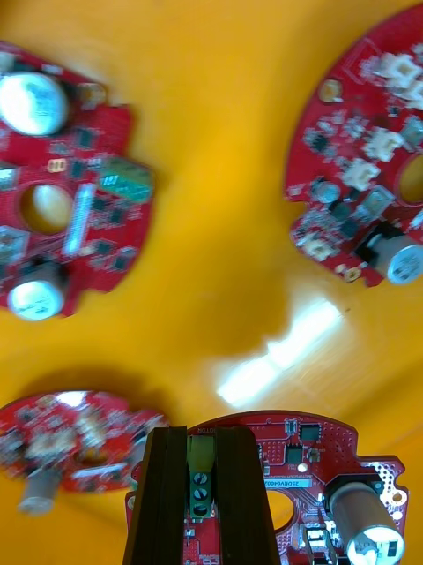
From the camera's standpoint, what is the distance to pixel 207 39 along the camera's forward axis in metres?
0.109

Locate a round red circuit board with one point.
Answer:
[299, 460]

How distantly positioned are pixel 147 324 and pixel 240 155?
0.080 meters

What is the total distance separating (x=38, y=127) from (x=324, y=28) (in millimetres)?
93

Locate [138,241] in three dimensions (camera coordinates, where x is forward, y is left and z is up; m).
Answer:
(0.134, 0.025, 0.012)

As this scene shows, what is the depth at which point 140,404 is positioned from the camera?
0.568ft

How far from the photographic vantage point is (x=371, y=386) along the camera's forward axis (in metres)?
0.176

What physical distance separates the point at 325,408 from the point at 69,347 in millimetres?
133

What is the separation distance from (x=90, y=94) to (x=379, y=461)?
156mm

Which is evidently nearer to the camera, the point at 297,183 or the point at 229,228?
the point at 297,183

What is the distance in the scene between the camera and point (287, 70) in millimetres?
114

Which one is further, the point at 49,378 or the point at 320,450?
the point at 49,378

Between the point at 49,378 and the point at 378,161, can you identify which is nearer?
the point at 378,161

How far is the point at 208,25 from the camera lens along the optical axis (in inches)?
4.22

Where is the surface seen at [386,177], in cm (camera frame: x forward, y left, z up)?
(11.9, -6.4, 3.3)

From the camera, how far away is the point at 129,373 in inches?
6.48

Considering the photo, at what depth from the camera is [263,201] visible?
132 millimetres

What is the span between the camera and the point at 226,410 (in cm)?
17.8
